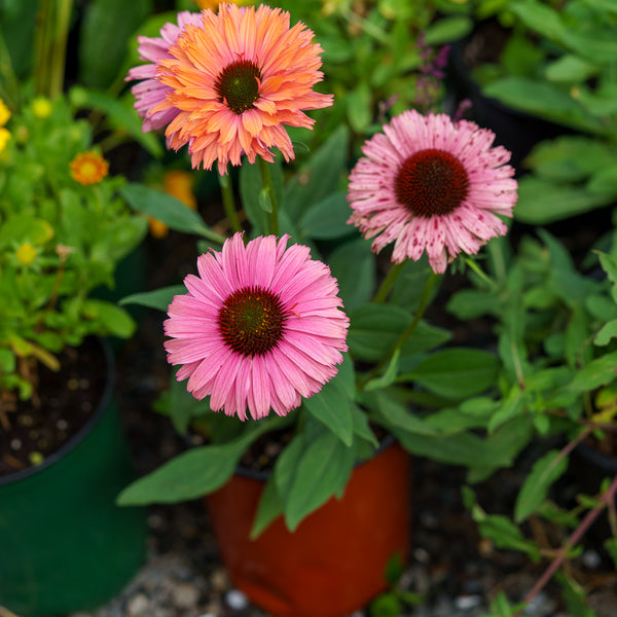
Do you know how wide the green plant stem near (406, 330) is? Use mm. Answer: about 5 mm
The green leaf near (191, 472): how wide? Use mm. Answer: about 29 mm
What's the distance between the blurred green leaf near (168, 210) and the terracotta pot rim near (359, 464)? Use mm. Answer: about 209 mm
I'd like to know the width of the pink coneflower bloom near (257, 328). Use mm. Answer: about 83 mm
